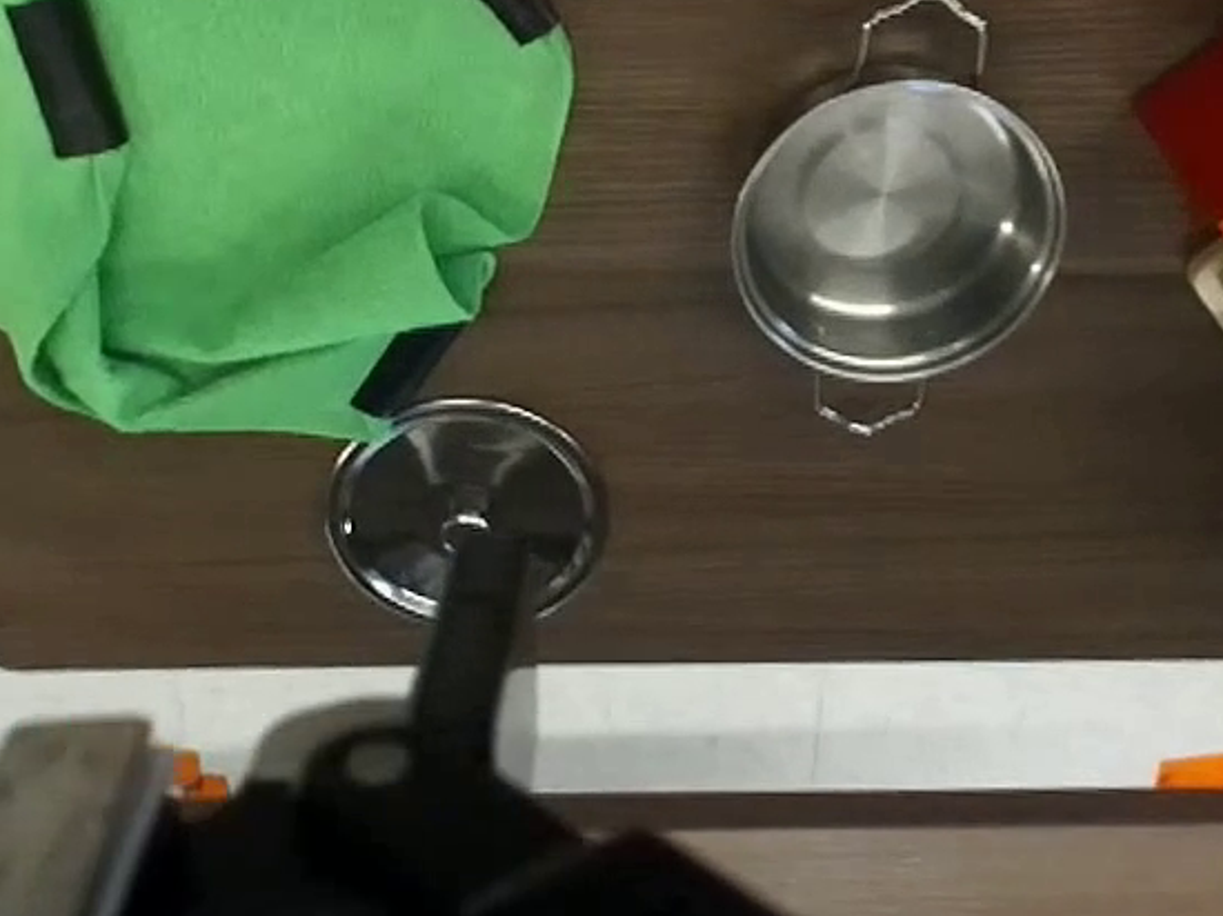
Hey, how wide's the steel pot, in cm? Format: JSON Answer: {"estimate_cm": 9.7}
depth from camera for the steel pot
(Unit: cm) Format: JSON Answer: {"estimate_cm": 49.1}
